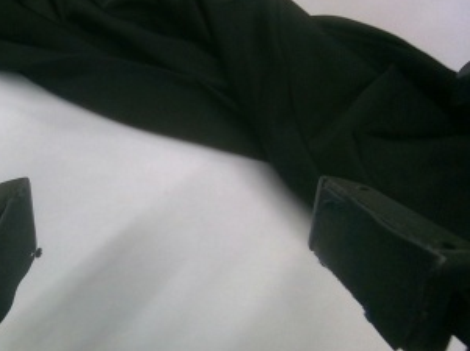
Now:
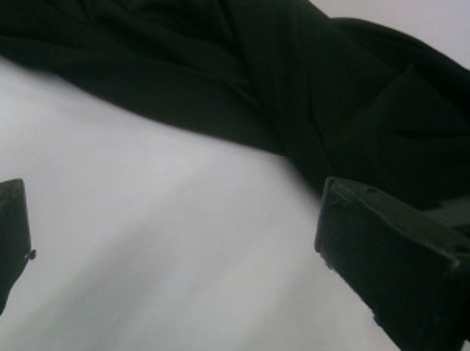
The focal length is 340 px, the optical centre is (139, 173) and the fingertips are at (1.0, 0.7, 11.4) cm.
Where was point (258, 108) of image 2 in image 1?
[237, 111]
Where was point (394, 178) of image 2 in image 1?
[380, 181]
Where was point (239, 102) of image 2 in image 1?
[217, 104]
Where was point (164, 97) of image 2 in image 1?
[137, 100]
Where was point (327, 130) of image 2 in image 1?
[309, 132]
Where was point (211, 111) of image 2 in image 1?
[188, 114]
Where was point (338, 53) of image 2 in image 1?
[319, 53]
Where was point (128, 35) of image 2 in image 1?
[101, 33]
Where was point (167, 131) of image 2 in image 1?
[141, 136]
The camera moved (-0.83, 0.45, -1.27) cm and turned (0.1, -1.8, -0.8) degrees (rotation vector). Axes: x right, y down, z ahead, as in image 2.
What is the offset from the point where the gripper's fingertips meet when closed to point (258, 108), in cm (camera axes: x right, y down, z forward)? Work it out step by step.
In image 1: (237, 111)
Lens distortion: small
With the camera's turn undone = (237, 111) rotated by (-0.1, 1.8, 0.8) degrees = (250, 112)
Parallax in x = 250 - 258 = -8 px, too small to triangulate
Estimated depth ≈ 19.2 cm
Right of the camera = (x - centre x) * depth / focal length = (258 - 139) * 19.2 / 340 = 6.7 cm
Down from the camera = (y - centre y) * depth / focal length = (108 - 173) * 19.2 / 340 = -3.7 cm
Offset = (right, down, depth) - fingertips = (6.7, -3.7, 19.2) - (1.0, 0.7, 11.4) = (5.7, -4.4, 7.8) cm
Between the fingers? no
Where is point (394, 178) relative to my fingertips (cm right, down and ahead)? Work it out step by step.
In image 1: (380, 181)
Lens distortion: small
With the camera's turn undone = (380, 181) rotated by (-0.1, 1.8, 0.8) degrees = (396, 185)
Parallax in y = 185 - 178 = 7 px, too small to triangulate
Estimated depth ≈ 17.3 cm
Right of the camera = (x - centre x) * depth / focal length = (394 - 139) * 17.3 / 340 = 13.0 cm
Down from the camera = (y - centre y) * depth / focal length = (178 - 173) * 17.3 / 340 = 0.3 cm
Offset = (right, down, depth) - fingertips = (13.0, 0.3, 17.3) - (1.0, 0.7, 11.4) = (12.0, -0.4, 5.9) cm
Between the fingers? no
